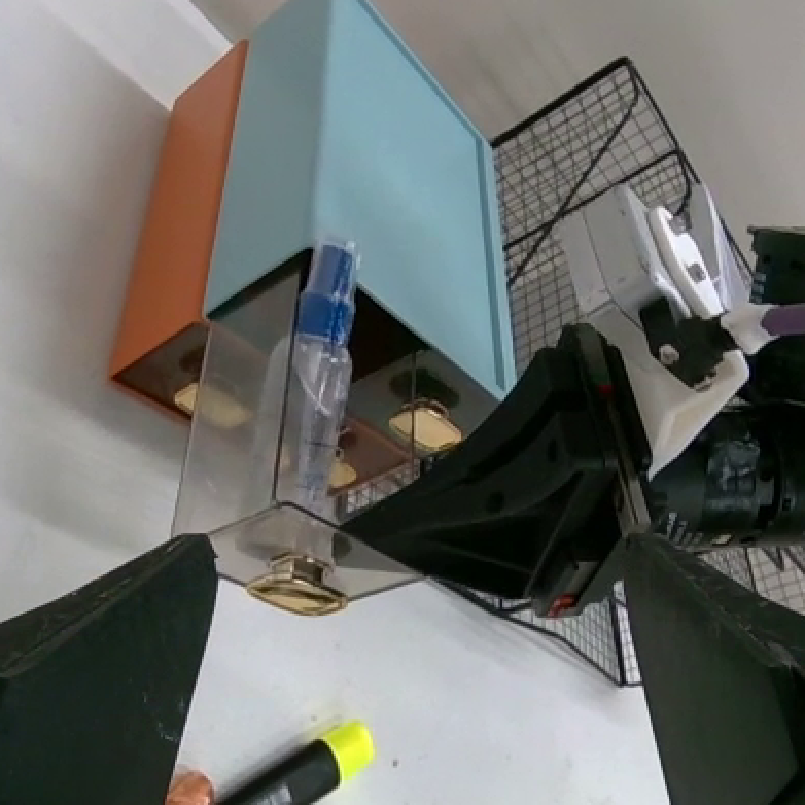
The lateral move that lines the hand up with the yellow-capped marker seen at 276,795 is seventy-four millimetres left.
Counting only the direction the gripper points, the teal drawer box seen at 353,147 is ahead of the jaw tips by two hundred eighty-four millimetres.
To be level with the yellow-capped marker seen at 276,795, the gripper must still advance thirty-seven millimetres.
